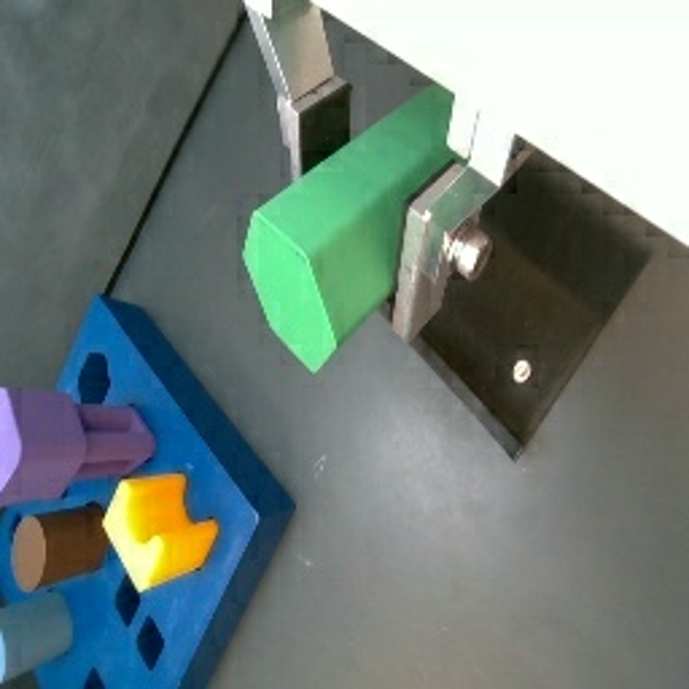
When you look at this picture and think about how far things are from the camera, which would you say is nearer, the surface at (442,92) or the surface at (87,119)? The surface at (442,92)
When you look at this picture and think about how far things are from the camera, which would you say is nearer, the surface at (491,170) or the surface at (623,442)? The surface at (491,170)
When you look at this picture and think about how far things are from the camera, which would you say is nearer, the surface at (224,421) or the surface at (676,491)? The surface at (676,491)
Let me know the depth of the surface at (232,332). About 37.0 cm
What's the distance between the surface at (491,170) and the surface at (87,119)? About 41.4 cm
